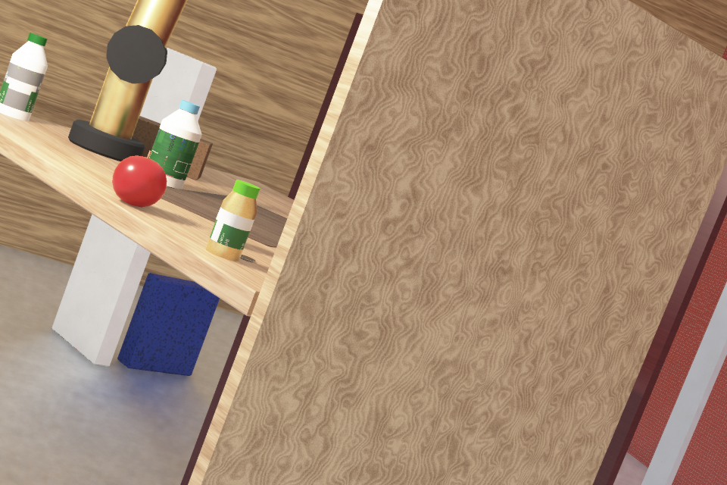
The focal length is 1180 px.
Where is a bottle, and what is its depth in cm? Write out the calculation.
Location: (177, 143)
Edge pixels: (157, 136), (195, 150)
Span in pixels = sqrt((195 - 157)^2 + (150 - 136)^2) = 40 px
True span ≈ 6.2 cm
Depth = focal length * true span / span in pixels = 1180 * 6.2 / 40 = 182.9 cm
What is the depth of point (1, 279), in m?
3.927
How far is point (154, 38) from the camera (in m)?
1.881
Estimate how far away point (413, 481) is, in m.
1.488
